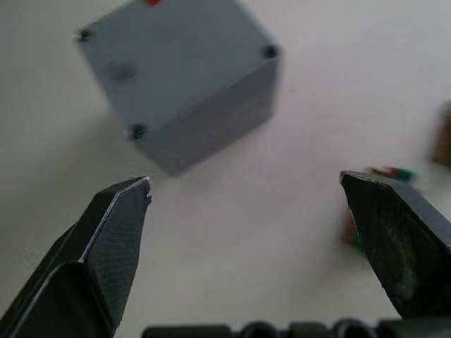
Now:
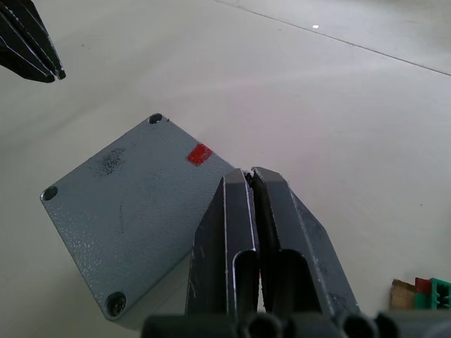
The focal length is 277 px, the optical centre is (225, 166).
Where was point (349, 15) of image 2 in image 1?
out of view
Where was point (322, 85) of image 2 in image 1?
out of view
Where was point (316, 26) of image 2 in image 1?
out of view
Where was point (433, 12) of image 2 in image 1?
out of view
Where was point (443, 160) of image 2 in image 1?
out of view
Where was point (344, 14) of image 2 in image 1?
out of view
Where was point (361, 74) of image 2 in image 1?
out of view
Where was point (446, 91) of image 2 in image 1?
out of view
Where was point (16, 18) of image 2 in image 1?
out of view
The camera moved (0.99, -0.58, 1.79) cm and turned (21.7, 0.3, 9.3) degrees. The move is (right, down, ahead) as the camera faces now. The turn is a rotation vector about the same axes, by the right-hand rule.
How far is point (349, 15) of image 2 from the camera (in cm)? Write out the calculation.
Match in image 1: out of view, so can't triangulate
Estimated depth ~ 28.3 cm
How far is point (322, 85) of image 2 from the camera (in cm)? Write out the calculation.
Match in image 1: out of view, so can't triangulate
Estimated depth ~ 22.3 cm
